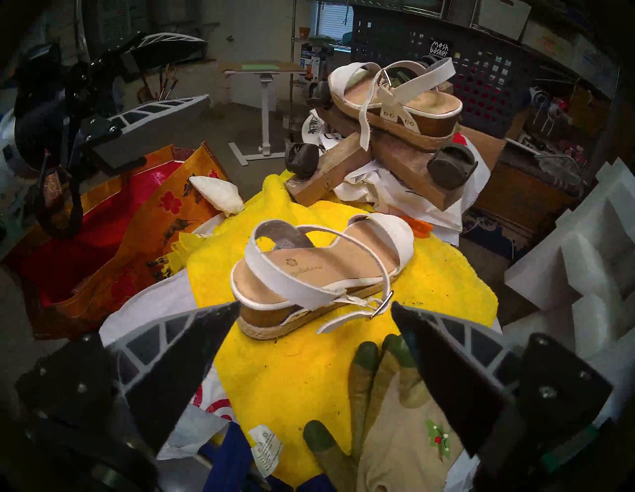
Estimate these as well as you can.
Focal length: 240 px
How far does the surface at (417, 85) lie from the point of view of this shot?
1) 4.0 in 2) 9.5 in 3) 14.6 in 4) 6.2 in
2
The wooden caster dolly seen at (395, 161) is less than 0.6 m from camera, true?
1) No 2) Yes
2
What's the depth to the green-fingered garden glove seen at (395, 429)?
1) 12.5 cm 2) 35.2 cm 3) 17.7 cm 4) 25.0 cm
3
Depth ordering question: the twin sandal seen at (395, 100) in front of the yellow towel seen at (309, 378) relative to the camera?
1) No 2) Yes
1
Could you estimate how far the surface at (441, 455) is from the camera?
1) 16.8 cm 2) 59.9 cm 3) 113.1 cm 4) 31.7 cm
1
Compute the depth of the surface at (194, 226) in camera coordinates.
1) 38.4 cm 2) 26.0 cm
1
